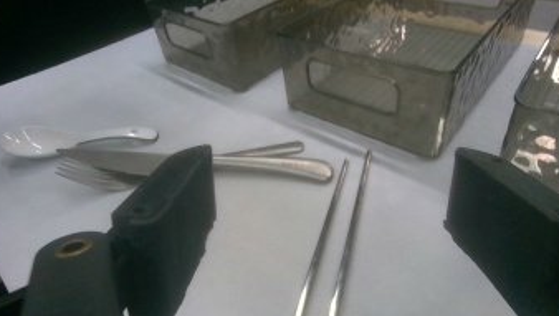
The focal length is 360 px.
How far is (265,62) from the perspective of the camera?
1.284 feet

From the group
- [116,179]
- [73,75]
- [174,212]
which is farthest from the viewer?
[73,75]

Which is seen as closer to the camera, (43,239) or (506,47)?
(43,239)

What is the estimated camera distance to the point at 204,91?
39.7cm

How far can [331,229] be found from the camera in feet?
0.781

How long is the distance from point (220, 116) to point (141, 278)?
29.6cm

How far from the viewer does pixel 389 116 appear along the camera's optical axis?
0.889 ft

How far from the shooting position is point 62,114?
1.297 feet

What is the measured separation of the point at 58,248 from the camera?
0.063 meters

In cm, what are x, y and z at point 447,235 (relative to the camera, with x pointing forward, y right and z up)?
(22.1, 10.5, -4.9)

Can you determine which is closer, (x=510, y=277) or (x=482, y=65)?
(x=510, y=277)

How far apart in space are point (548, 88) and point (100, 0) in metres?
0.665

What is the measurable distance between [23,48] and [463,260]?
2.248ft

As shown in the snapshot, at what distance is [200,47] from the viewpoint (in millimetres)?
384

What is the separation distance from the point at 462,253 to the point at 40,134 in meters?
0.366

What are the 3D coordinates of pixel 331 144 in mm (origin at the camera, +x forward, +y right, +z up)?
(302, 44, 11)

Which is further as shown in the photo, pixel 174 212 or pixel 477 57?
pixel 477 57

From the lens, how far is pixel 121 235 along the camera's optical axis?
0.066m

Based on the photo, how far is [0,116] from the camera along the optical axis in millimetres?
406

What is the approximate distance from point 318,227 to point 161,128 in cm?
19.5

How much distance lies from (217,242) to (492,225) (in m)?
0.190

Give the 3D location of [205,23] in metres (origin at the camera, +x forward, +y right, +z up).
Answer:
(0.348, -0.071, 0.130)

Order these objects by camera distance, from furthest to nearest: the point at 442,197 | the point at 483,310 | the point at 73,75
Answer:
the point at 73,75, the point at 442,197, the point at 483,310
